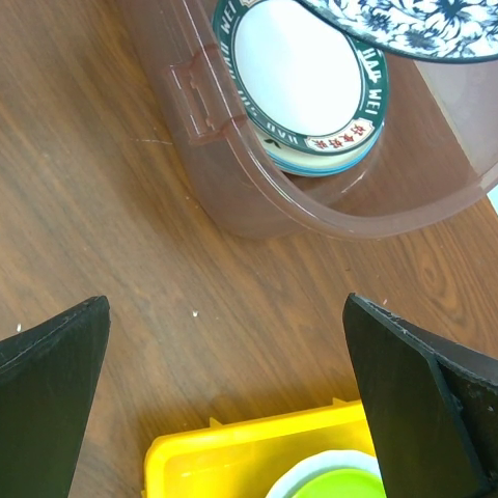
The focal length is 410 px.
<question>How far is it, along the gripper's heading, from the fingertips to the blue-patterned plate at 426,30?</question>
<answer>~0.099m</answer>
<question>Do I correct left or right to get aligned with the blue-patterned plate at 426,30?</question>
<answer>right</answer>
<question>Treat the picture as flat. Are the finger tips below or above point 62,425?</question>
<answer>above</answer>
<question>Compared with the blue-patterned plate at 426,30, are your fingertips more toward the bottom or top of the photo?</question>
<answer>bottom</answer>
